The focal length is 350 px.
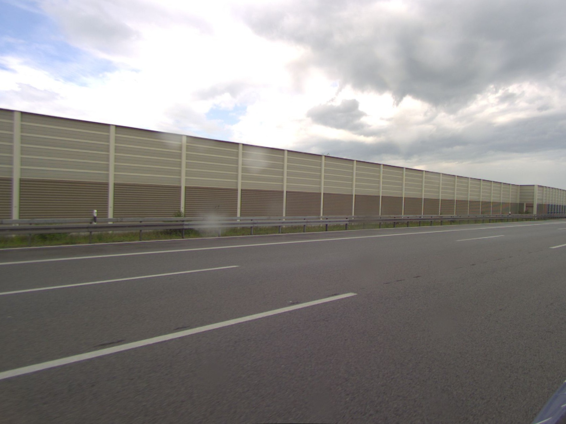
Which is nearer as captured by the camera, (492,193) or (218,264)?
(218,264)

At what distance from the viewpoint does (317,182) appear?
28.8 meters

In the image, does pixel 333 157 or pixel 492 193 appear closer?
pixel 333 157

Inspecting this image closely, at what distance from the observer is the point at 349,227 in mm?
25673

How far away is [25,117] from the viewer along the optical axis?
1695cm

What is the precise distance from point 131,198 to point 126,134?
3.41 metres

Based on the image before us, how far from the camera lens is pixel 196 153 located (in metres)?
22.3

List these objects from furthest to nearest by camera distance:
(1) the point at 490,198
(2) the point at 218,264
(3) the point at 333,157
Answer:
(1) the point at 490,198
(3) the point at 333,157
(2) the point at 218,264

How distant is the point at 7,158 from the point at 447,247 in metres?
19.6

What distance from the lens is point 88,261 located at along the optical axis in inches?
381

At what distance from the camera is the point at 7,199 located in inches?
651

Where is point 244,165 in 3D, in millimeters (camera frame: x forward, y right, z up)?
(24449, -2655, 3101)

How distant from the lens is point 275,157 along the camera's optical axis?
26.1 metres

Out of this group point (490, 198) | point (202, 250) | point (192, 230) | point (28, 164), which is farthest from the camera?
point (490, 198)

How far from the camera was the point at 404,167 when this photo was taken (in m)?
36.4

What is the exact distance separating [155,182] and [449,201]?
3535cm

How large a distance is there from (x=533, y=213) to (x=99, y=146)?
56.6 metres

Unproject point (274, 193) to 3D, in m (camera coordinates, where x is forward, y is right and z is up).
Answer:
(25.97, -0.59, 1.29)

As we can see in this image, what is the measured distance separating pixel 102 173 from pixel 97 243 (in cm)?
631

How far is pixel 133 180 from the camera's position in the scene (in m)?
20.0

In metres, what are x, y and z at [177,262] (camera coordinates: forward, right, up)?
(9.48, -2.82, -1.30)

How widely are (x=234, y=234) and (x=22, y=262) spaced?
10.9 metres

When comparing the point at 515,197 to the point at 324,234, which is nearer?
the point at 324,234
